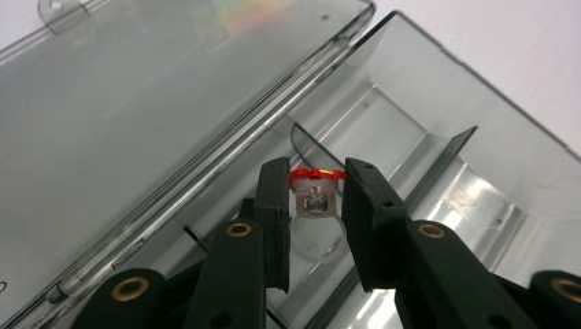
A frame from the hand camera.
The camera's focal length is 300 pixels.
Camera distance of the tray at (440, 156) (mm)?
151 mm
Is the surface at (461, 30) more in the foreground than the surface at (28, 22)?
nope
Determine whether the surface at (240, 85) is positioned at a distance of less than 400 mm from the camera.
yep
